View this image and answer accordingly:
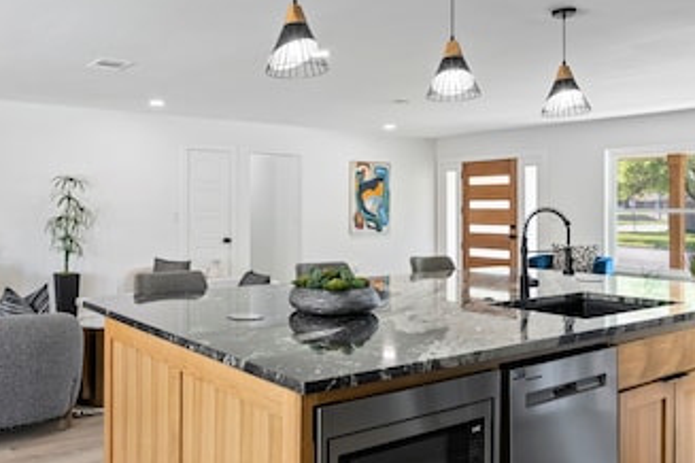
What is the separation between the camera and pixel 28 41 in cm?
394

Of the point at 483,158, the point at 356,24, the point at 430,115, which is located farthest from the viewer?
the point at 483,158

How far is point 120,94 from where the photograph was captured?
5.84m

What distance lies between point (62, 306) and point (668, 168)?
6.70 meters

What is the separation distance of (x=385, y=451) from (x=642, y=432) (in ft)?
4.01

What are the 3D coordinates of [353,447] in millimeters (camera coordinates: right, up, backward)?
(4, -514, -1648)

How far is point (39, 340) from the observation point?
3340 millimetres

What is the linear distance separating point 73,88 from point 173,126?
1937 millimetres

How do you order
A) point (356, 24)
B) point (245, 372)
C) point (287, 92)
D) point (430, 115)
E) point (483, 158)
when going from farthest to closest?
point (483, 158) > point (430, 115) > point (287, 92) > point (356, 24) > point (245, 372)

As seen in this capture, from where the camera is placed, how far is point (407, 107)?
7046 mm

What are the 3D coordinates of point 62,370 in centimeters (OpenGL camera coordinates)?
(-157, -77, -348)

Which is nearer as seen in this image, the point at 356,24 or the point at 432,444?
the point at 432,444

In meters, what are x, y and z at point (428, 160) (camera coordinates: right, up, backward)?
(1.12, 1.07, -10.24)

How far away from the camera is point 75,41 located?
3.99 metres

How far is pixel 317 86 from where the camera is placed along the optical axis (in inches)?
228

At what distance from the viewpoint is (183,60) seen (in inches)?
182

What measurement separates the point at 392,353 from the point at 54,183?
5608 millimetres

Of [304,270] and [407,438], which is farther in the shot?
[304,270]

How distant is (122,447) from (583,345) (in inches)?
62.7

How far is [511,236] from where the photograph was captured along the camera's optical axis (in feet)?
30.6

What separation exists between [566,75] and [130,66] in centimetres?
295

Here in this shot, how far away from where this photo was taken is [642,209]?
8389mm

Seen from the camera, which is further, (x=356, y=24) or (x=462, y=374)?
(x=356, y=24)
